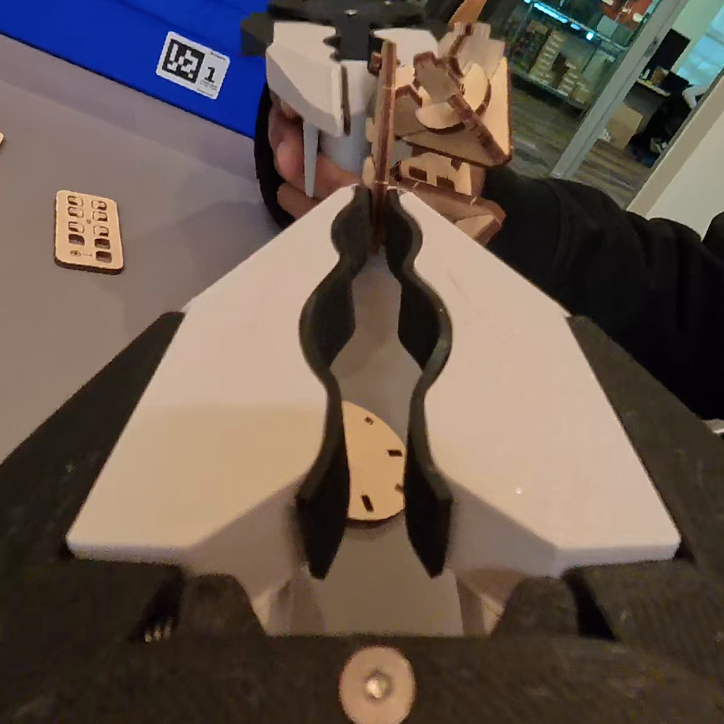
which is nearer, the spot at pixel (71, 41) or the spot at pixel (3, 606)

the spot at pixel (3, 606)

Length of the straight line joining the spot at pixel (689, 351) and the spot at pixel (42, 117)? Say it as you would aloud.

four hundred four millimetres

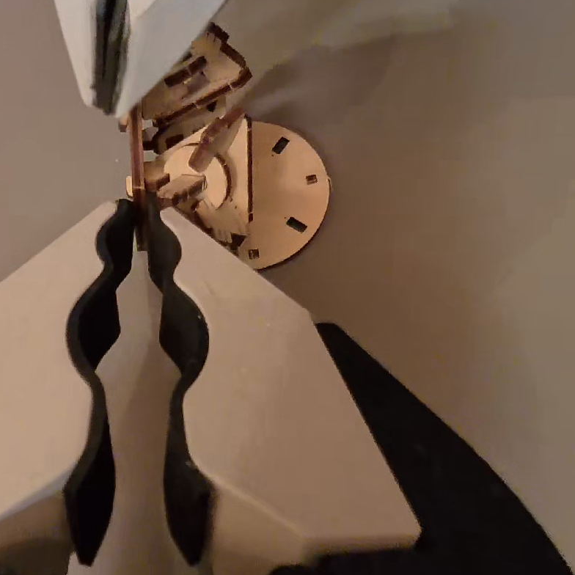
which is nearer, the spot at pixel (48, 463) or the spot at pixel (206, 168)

the spot at pixel (48, 463)

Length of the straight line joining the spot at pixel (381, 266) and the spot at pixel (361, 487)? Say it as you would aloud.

one hundred twenty-four millimetres

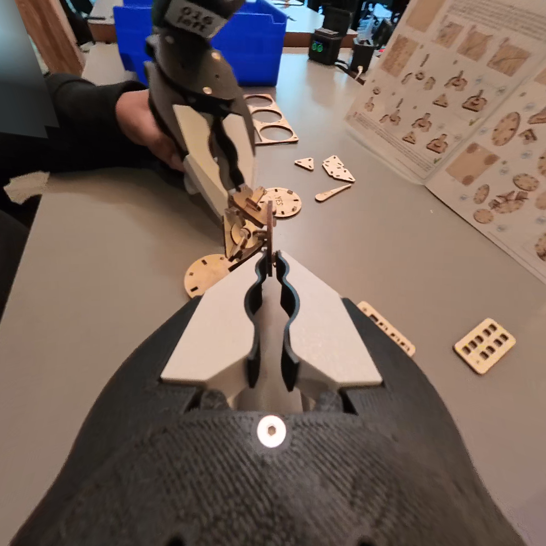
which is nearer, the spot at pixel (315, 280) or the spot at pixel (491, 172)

the spot at pixel (315, 280)

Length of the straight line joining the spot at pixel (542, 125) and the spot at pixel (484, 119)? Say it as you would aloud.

fifty millimetres

